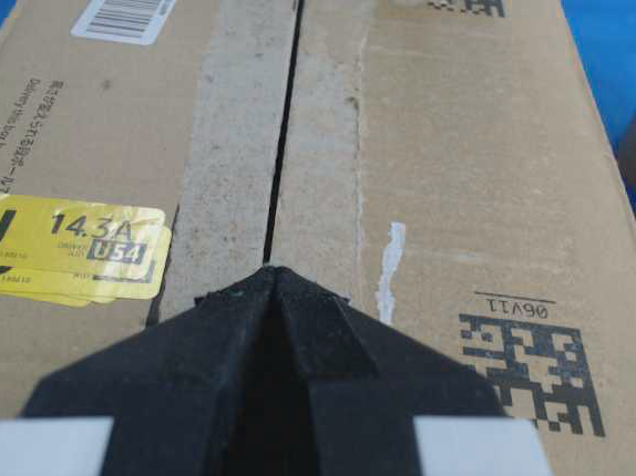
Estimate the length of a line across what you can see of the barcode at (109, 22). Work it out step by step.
True size ≈ 3.0 cm
Opposite edges: (77, 22), (163, 22)
Apparent size = 163 - 77 = 86 px
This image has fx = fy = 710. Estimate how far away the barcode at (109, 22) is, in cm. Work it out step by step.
Distance from the camera = focal length · true size / apparent size = 710 · 3.0 / 86 = 24.8 cm
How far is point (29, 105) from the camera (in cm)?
21.5
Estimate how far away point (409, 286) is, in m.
0.184
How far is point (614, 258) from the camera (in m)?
0.187
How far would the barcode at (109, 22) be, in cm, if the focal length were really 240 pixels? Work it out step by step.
Distance from the camera = focal length · true size / apparent size = 240 · 3.0 / 86 = 8.4 cm
